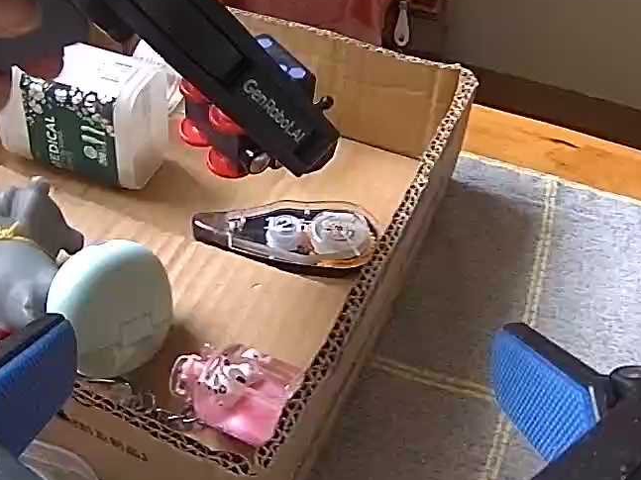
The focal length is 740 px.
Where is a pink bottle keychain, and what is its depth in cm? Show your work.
Pixel: (237, 388)
Endpoints: (212, 426), (250, 347)
Size in the image = sqrt((250 - 212)^2 + (426 - 347)^2) = 88 px
True size: about 3.2 cm
Distance from the camera = focal length * true size / size in the image = 740 * 3.2 / 88 = 26.9 cm
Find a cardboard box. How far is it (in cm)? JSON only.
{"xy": [396, 111], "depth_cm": 39.7}
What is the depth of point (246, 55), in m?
0.182
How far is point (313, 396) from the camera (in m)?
0.221
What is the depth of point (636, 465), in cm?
6.7
